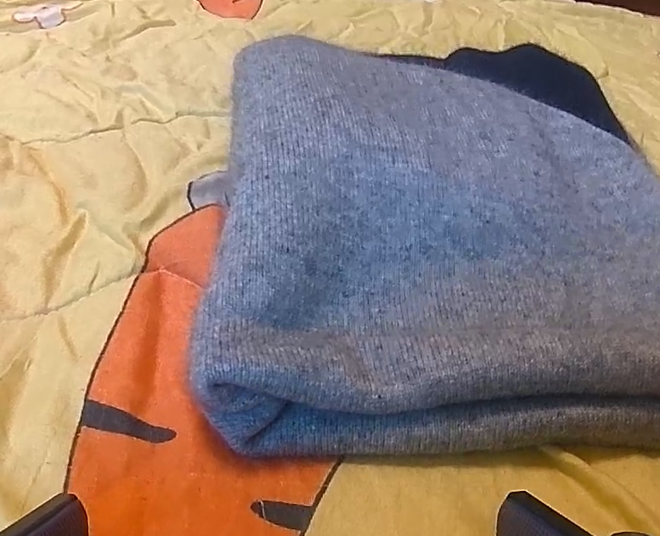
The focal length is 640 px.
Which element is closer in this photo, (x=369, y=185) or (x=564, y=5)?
(x=369, y=185)

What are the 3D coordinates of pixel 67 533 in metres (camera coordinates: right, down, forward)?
(-0.056, 0.056, 0.119)

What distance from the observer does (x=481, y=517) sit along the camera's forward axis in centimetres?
15.7

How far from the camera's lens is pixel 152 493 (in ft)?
0.511

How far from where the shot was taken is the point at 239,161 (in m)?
0.213

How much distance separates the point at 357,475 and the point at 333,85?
154 mm

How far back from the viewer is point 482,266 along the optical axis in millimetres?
208

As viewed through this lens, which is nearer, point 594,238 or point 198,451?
point 198,451

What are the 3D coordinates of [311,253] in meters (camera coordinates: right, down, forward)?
(-0.006, -0.004, 0.189)

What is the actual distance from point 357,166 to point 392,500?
0.359 ft

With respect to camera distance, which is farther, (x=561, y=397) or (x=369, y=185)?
(x=369, y=185)

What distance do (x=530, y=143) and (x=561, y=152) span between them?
22 millimetres

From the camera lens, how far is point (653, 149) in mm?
363

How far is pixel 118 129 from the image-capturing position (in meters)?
0.317

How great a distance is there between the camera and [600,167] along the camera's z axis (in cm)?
24.7

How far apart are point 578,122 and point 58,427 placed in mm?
243

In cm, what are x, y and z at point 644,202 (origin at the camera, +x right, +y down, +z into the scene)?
(12.4, -2.9, 22.8)

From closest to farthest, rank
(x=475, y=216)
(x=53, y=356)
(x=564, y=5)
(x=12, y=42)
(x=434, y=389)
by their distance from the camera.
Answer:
(x=434, y=389) → (x=53, y=356) → (x=475, y=216) → (x=12, y=42) → (x=564, y=5)

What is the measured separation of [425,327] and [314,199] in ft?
0.172

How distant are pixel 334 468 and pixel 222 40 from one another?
366 millimetres

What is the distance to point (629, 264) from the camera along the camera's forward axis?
0.696 feet

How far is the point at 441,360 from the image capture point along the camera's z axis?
0.171m

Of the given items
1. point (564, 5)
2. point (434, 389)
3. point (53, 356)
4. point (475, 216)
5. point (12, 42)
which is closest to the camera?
point (434, 389)
